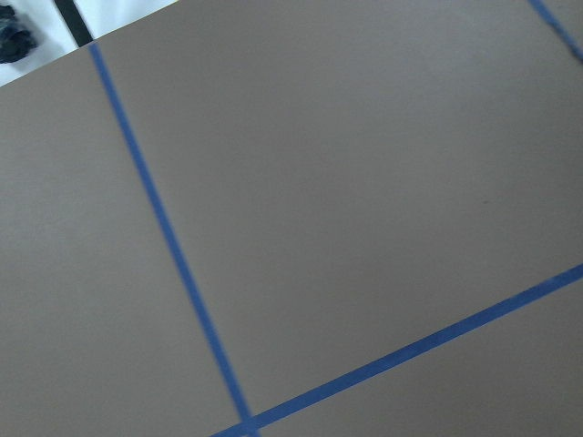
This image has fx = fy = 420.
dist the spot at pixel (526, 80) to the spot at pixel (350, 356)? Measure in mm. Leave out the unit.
288
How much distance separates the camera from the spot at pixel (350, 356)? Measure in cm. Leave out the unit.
34.2
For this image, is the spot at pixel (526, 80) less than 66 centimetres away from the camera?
yes
